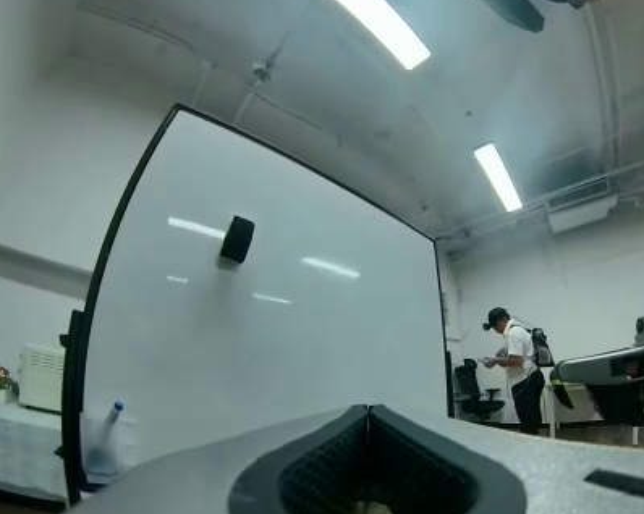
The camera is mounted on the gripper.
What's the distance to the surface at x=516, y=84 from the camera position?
Approx. 166 centimetres

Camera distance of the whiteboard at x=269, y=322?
Approx. 61 centimetres

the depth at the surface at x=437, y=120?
Approx. 224 centimetres

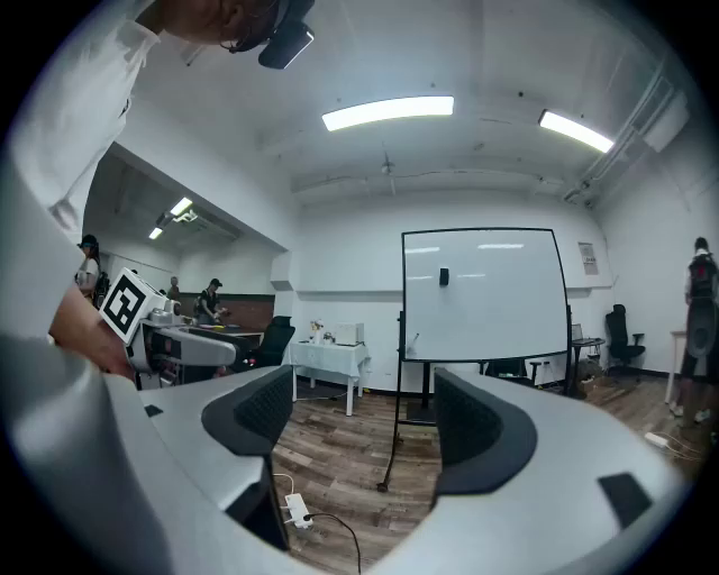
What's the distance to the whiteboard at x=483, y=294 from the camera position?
Approx. 97 centimetres

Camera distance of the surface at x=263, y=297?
Approx. 305 centimetres

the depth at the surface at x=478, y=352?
Approx. 91 centimetres

